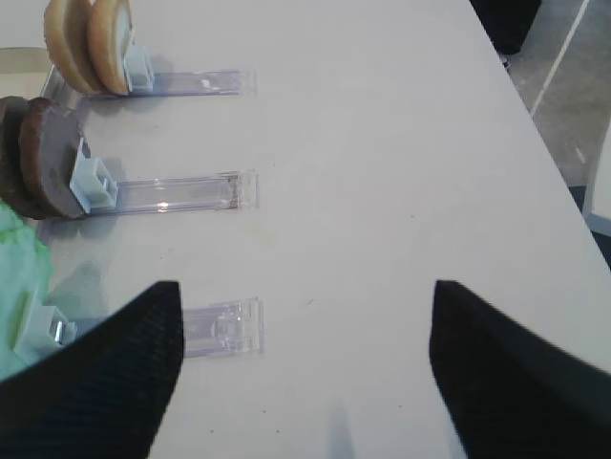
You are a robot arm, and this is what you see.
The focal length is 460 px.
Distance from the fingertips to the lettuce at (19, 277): two hundred forty-two millimetres.
